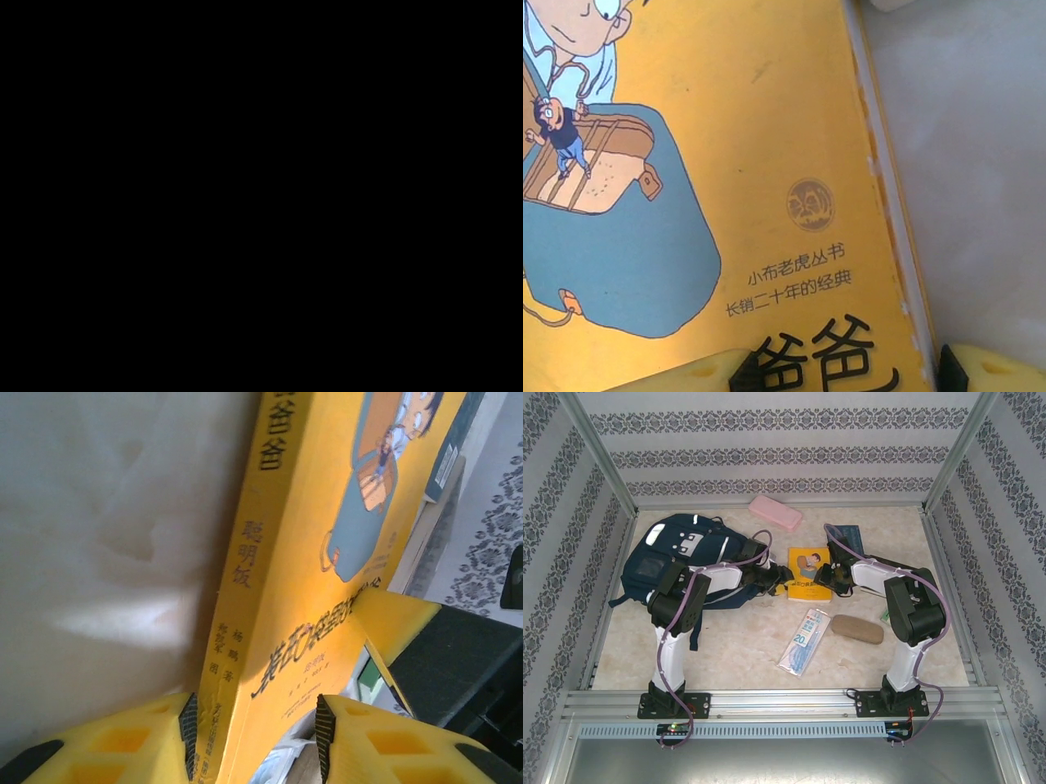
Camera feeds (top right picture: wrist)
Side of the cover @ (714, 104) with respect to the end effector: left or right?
left

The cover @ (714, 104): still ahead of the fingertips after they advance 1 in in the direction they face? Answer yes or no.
no

